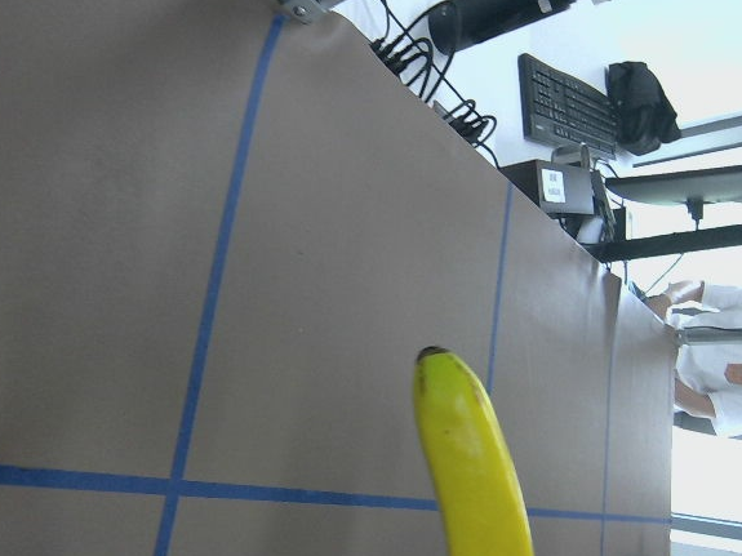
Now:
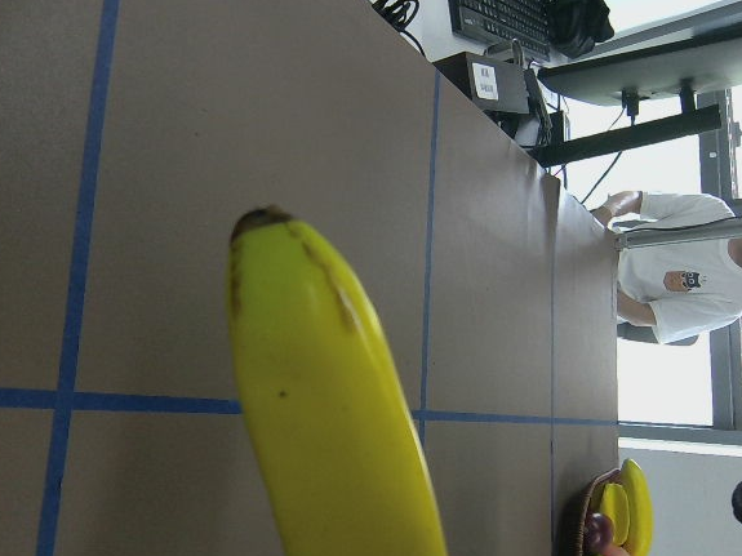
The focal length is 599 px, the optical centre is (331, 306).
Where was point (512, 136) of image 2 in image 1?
[576, 234]
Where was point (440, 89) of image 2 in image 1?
[511, 201]
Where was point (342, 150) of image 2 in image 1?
[420, 259]
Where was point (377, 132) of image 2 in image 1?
[452, 241]
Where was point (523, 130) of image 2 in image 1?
[586, 227]
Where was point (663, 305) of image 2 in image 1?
[724, 397]
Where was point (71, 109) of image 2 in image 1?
[204, 236]
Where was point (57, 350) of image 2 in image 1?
[173, 443]
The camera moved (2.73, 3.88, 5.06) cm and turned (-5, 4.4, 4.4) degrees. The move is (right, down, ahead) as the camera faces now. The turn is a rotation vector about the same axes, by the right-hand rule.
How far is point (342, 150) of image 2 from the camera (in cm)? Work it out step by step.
In image 1: (420, 259)
Lens distortion: small
Corrected for the turn = (420, 259) rotated by (5, -4.4, -4.4) degrees = (368, 202)
Disparity in y = 202 − 150 = 52 px
Pixels from centre = 202 − 306 = -104 px
Depth = (focal length × move down − pixels from centre × move ahead) ÷ disparity = (599 × 3.88 − (-104) × 5.06) ÷ 52 = (2324.12 − (-526.24)) ÷ 52 = 2850.36 ÷ 52 = 54.8 cm
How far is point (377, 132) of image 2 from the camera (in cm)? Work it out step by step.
In image 1: (452, 241)
Lens distortion: small
Corrected for the turn = (452, 241) rotated by (5, -4.4, -4.4) degrees = (399, 181)
Disparity in y = 181 − 132 = 49 px
Pixels from centre = 181 − 306 = -125 px
Depth = (focal length × move down − pixels from centre × move ahead) ÷ disparity = (599 × 3.88 − (-125) × 5.06) ÷ 49 = (2324.12 − (-632.5)) ÷ 49 = 2956.62 ÷ 49 = 60.3 cm
